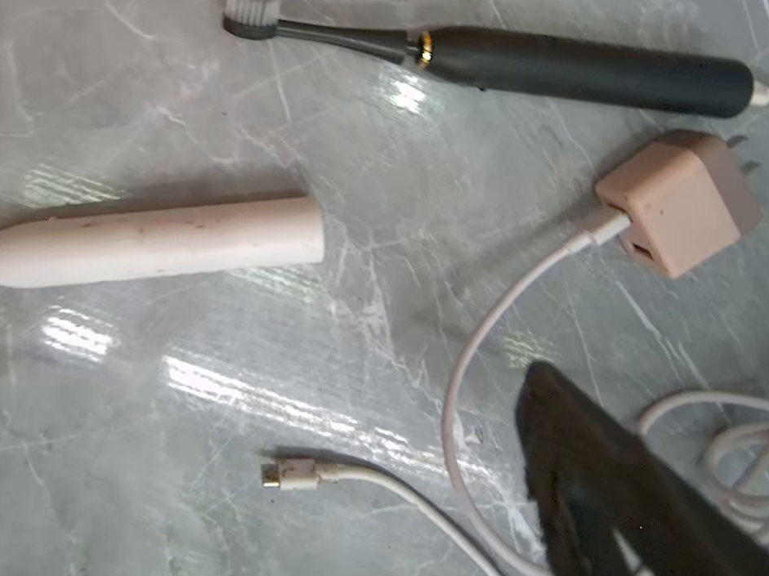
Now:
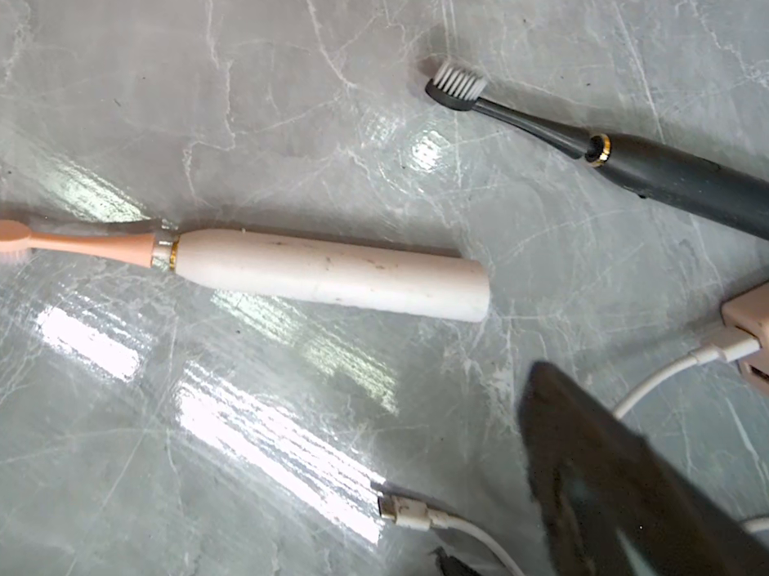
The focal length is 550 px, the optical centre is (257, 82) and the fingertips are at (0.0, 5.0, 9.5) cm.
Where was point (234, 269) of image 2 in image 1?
[46, 262]
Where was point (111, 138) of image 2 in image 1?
out of view
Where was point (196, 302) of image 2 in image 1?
[26, 305]
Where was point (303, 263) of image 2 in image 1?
[116, 240]
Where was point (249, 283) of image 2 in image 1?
[65, 274]
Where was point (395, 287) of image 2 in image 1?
[219, 244]
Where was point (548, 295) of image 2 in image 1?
[407, 215]
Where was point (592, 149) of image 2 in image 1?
[414, 50]
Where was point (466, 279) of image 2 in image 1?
[296, 219]
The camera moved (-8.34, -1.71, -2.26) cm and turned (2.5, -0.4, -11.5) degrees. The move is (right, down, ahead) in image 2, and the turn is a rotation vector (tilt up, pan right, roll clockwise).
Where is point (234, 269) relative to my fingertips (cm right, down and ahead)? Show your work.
Match in image 1: (46, 262)
Lens distortion: small
Corrected for the turn = (46, 262) rotated by (-2.5, 0.4, 11.5) degrees = (13, 242)
Disparity in x = 13 - 234 = -221 px
Pixels from centre = 13 - 257 = -244 px
Depth = (focal length × move right - pixels from centre × move ahead) / disparity = (550 × (-8.34) - (-244) × (-2.26)) / (-221) = (-4587 - 551.44) / (-221) = -5138.44 / (-221) = 23.3 cm
Right of the camera ≈ -1.0 cm
Down from the camera ≈ 7.4 cm
Offset = (right, down, depth) - fingertips = (-1.0, 7.4, 23.3) - (0.0, 5.0, 9.5) = (-1.0, 2.4, 13.8) cm
Would the fingertips close on that exact spot? no
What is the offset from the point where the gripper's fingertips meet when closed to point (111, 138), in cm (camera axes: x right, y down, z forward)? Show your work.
Match in image 1: out of view, so can't triangulate
Estimated depth ≈ 24.7 cm
Right of the camera ≈ -6.6 cm
Down from the camera ≈ 2.3 cm
Offset = (right, down, depth) - fingertips = (-6.6, 2.3, 24.7) - (0.0, 5.0, 9.5) = (-6.6, -2.7, 15.2) cm
Would the fingertips close on that exact spot? no
